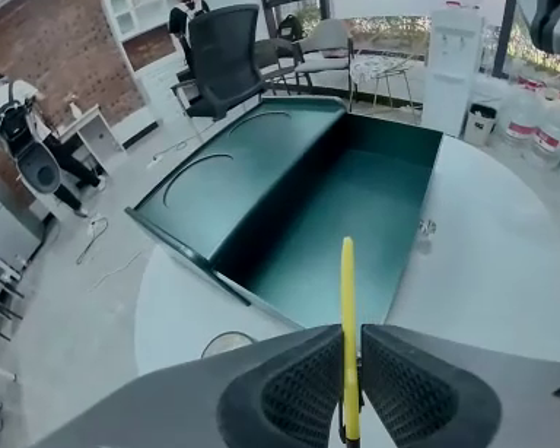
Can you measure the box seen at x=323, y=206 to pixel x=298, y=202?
About 2.9 centimetres.
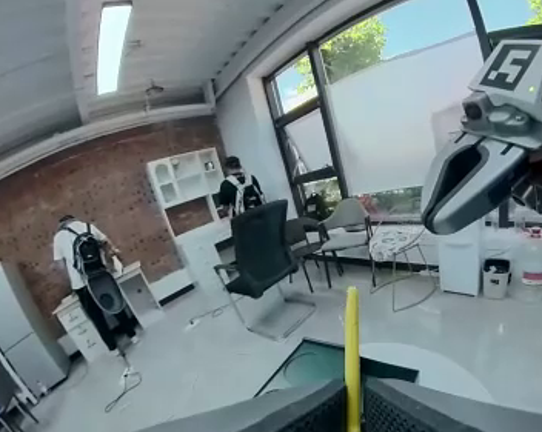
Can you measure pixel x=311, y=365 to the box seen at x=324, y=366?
About 3.0 centimetres.
